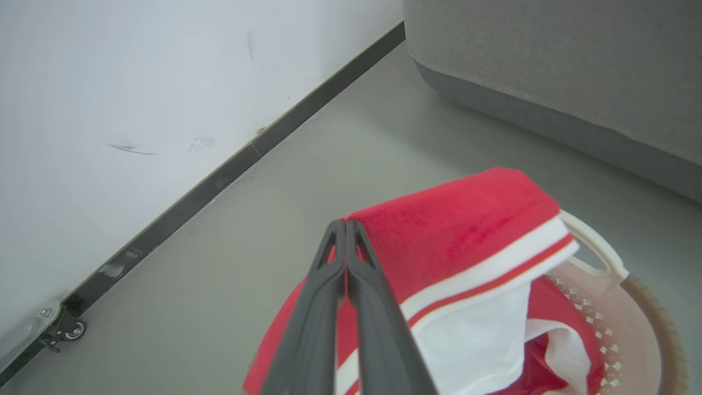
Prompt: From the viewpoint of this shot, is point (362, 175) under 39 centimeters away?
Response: no

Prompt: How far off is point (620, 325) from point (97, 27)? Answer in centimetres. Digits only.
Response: 67.4

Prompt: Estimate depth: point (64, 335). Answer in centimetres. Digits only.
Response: 45.2

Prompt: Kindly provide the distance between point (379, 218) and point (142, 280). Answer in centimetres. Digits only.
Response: 59.6

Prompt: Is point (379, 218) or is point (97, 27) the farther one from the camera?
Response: point (97, 27)

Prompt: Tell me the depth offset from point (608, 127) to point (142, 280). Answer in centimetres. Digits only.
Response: 21.3

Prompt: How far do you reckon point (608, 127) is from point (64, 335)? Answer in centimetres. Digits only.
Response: 90.9

